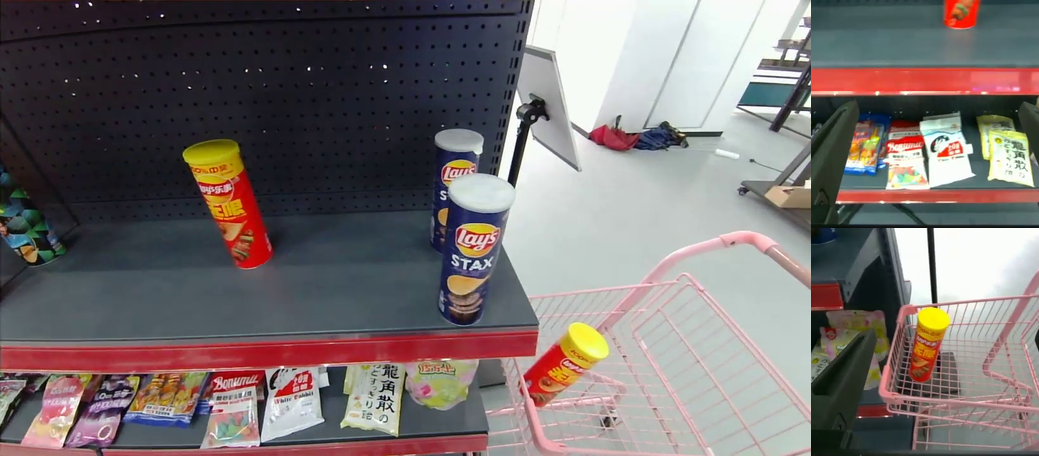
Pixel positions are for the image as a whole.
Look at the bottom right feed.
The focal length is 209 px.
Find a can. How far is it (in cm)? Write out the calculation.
Pixel: (926, 345)
Endpoints: (913, 342), (940, 346)
Span in the image = √((940 - 913)² + (346 - 342)²) = 27 px
True span ≈ 6.1 cm
Depth = focal length · true span / span in the image = 209 · 6.1 / 27 = 47.2 cm
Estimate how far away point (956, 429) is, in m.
1.020
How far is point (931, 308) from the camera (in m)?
0.451
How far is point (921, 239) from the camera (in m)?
2.510
